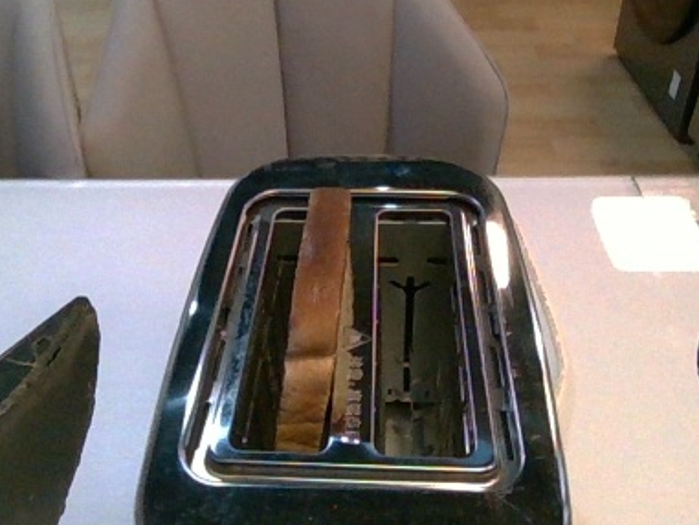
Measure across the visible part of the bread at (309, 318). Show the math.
Actual span ~ 2.0 cm
Edge pixels: (288, 316), (341, 323)
Span in the image = sqrt((341 - 288)**2 + (323 - 316)**2) = 53 px
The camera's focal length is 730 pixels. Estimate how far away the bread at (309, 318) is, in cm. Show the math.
Distance from the camera = focal length * actual span / span in the image = 730 * 2.0 / 53 = 27.5 cm
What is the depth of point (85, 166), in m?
0.773
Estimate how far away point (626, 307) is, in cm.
57.8
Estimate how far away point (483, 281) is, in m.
0.330
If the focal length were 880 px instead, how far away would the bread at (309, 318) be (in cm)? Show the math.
Distance from the camera = focal length * actual span / span in the image = 880 * 2.0 / 53 = 33.2 cm
